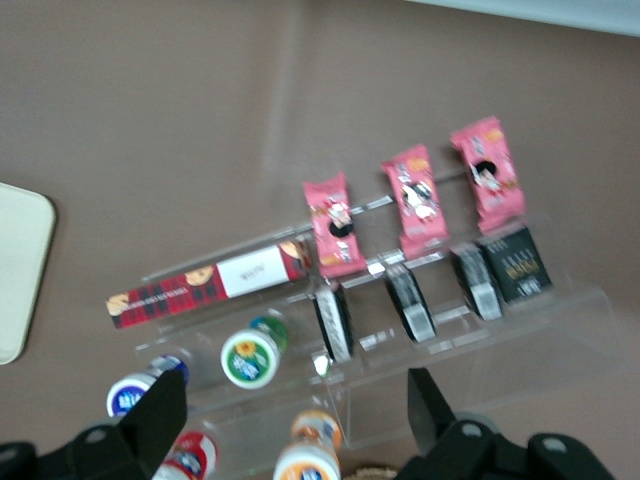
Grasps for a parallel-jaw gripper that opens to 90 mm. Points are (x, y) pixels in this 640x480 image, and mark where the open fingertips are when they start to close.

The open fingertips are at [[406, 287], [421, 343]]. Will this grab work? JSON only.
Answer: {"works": false, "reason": "finger_hits_object"}

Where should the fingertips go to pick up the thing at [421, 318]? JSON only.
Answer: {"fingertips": [[386, 312], [430, 293]]}

